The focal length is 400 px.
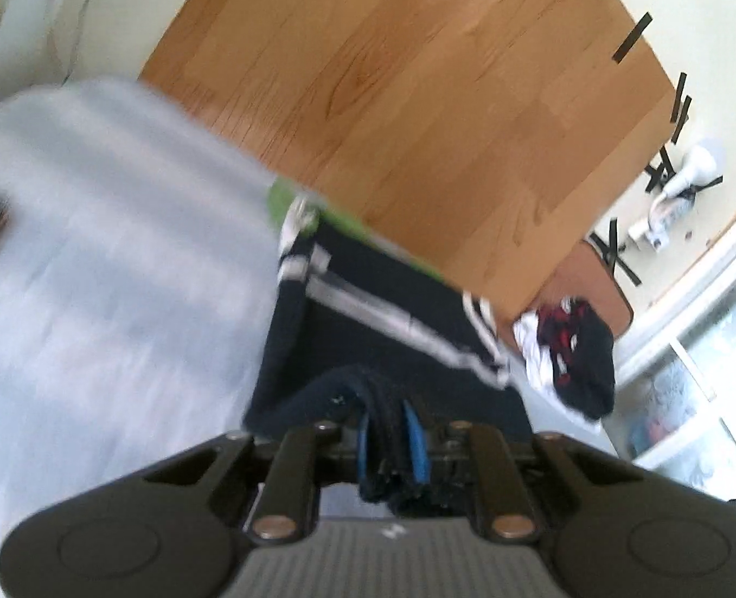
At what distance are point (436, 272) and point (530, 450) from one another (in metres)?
0.60

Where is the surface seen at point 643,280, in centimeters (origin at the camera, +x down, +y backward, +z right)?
(-4.7, -74.5, 60.7)

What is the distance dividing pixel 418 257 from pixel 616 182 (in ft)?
1.27

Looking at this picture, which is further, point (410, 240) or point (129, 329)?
point (410, 240)

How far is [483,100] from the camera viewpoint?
51.3cm

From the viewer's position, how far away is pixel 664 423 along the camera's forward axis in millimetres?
701

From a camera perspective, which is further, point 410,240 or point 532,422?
point 410,240

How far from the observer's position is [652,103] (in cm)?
51.0

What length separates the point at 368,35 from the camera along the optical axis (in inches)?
17.86

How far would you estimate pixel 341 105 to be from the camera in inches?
20.05

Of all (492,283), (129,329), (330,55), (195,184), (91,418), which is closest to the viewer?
(91,418)

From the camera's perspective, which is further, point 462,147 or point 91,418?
point 462,147

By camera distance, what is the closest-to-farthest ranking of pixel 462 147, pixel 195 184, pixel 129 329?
pixel 129 329
pixel 195 184
pixel 462 147

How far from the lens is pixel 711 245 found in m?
0.70

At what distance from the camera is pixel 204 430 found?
217 millimetres

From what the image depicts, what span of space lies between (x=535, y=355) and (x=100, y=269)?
0.60 m

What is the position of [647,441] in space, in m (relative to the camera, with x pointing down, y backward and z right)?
(0.321, -0.716, 0.632)

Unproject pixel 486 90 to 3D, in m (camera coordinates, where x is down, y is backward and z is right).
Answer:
(-0.299, -0.505, 0.165)

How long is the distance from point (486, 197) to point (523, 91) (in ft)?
0.59

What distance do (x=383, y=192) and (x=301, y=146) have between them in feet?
0.46

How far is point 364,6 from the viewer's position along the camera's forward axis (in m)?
0.43

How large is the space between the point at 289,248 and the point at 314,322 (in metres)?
0.09

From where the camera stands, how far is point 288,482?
71mm
